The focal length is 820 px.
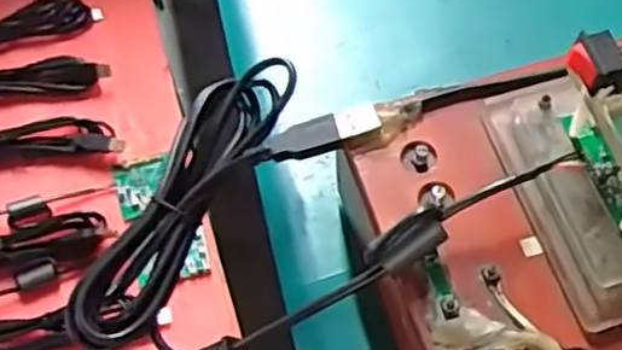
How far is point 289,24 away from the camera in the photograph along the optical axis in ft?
1.72

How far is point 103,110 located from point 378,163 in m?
0.48

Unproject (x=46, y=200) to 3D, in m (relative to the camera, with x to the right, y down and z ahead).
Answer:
(-0.224, 0.023, 0.720)

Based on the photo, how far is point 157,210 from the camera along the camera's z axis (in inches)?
14.85

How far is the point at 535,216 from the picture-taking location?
1.088ft

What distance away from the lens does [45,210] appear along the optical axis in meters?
0.72

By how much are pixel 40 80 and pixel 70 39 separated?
0.06 meters

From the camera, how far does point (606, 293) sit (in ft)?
1.02

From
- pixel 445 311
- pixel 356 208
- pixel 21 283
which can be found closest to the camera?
pixel 445 311

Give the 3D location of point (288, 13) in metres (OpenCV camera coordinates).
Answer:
(-0.014, -0.101, 0.522)

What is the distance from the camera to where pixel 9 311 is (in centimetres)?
68.2

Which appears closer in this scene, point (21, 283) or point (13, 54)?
point (21, 283)

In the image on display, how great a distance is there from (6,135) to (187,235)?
43.1 cm

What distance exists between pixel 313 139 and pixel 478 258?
0.09 m

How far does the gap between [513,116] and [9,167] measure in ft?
1.74

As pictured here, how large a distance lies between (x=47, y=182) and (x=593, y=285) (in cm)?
54.6

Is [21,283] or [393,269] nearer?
[393,269]

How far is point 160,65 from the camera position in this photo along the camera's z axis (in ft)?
2.63

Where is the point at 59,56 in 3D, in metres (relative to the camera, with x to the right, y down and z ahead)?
(-0.237, -0.113, 0.808)

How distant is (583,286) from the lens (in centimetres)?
31.7

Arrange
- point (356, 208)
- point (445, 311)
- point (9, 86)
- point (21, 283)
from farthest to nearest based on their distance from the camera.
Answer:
point (9, 86)
point (21, 283)
point (356, 208)
point (445, 311)

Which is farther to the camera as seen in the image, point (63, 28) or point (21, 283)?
point (63, 28)

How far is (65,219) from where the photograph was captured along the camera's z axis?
0.71m
